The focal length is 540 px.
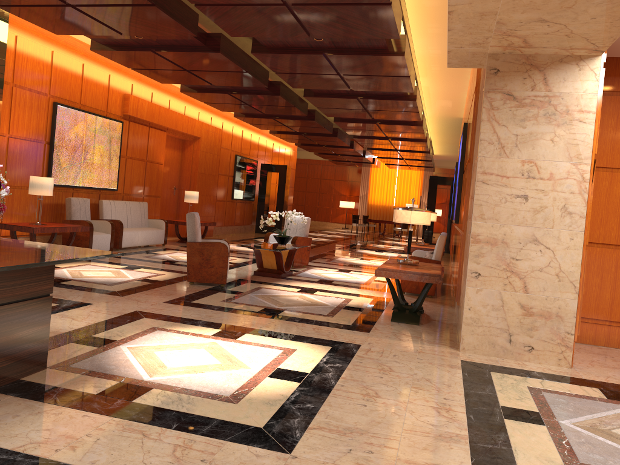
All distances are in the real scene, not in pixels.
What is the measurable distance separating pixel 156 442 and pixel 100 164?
350 inches

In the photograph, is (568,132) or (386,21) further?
(386,21)

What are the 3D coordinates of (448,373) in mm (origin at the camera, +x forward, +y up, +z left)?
(4221, -1276, -1093)

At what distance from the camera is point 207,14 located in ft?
20.1

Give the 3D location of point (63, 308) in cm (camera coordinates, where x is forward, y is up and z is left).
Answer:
(522, -95, 240)

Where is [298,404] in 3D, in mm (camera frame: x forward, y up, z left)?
(3284, -1186, 69)

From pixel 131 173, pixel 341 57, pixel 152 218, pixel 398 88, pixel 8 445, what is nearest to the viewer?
pixel 8 445

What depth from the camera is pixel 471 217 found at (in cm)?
496

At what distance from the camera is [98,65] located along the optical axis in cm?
1036

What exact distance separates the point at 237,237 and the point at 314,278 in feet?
26.1

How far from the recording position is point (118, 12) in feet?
20.8

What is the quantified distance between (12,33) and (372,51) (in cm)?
557

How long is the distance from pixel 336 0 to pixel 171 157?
31.4ft

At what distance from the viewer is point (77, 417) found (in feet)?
9.28

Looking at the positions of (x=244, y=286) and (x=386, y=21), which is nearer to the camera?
(x=386, y=21)

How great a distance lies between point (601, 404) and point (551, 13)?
2.80 meters

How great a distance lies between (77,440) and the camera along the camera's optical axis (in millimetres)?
2578

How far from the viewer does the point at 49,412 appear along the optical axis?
2.86m

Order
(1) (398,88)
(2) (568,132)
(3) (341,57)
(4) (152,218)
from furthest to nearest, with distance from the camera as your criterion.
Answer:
1. (4) (152,218)
2. (1) (398,88)
3. (3) (341,57)
4. (2) (568,132)

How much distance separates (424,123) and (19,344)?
454 inches

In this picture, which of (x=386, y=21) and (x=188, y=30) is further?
(x=188, y=30)

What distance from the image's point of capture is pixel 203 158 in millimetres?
14762

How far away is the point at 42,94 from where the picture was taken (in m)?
9.04
